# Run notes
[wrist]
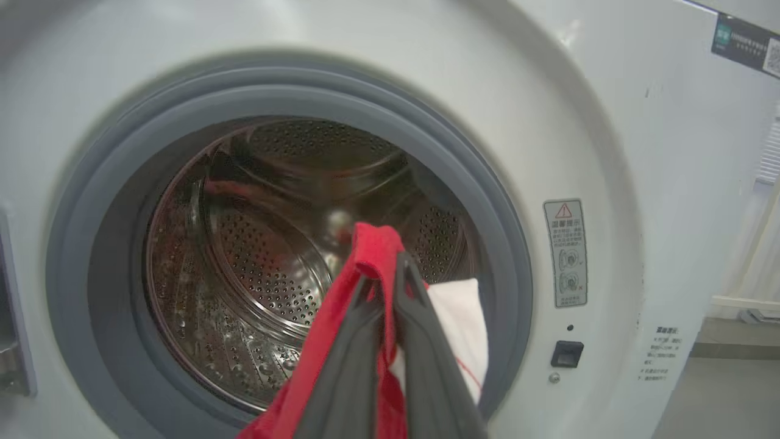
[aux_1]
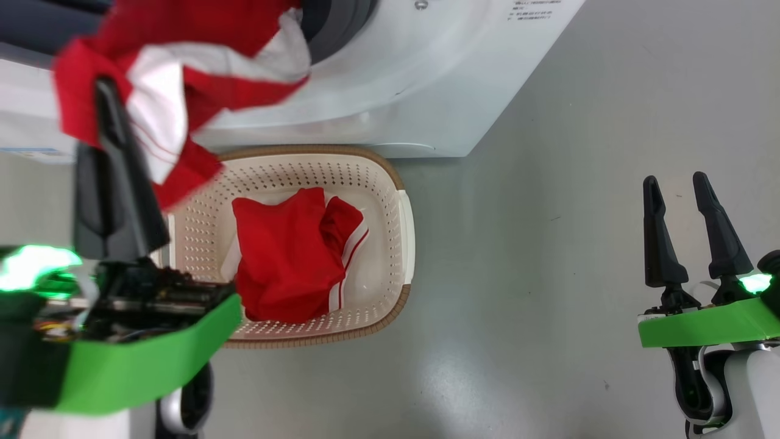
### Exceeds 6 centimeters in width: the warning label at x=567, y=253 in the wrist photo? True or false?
false

